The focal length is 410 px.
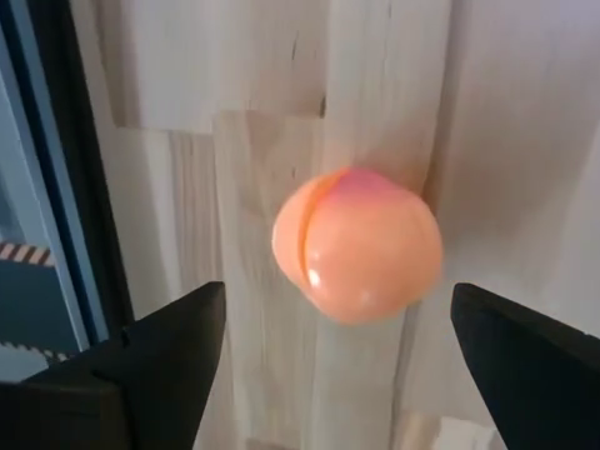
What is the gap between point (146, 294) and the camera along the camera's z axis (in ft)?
0.717

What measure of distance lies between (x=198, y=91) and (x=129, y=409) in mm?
134

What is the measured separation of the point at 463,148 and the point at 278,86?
0.073m

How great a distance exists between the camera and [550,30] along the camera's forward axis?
5.08 inches

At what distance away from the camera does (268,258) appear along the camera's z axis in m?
0.188

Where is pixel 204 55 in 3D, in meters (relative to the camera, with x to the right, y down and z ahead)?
(-0.038, -0.066, 0.159)

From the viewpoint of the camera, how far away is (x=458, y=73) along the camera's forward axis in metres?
0.142

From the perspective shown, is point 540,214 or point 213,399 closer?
point 540,214

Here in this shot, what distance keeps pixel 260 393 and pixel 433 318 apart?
0.113m

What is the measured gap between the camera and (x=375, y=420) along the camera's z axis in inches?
8.64

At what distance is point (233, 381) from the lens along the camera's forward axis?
9.29 inches

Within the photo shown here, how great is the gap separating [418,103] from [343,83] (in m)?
0.028

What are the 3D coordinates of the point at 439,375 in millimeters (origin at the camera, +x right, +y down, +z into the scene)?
(68, 74, 196)

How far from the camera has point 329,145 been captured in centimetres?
15.9

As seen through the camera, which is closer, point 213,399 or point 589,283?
point 589,283

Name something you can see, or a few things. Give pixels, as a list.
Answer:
- peach-orange ball (356,244)

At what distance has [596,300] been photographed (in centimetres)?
15.9

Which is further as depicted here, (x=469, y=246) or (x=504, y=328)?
(x=469, y=246)
